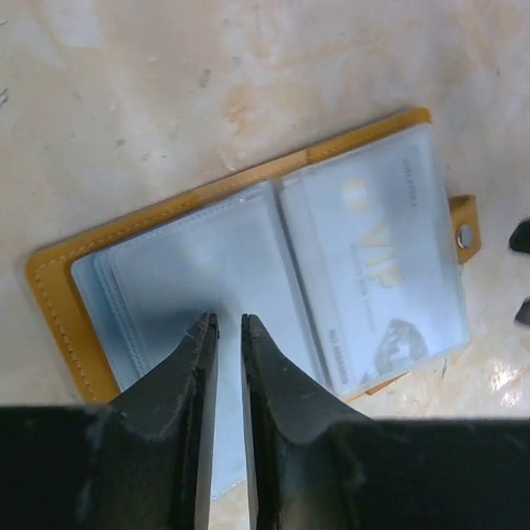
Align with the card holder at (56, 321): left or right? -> Left, I think.
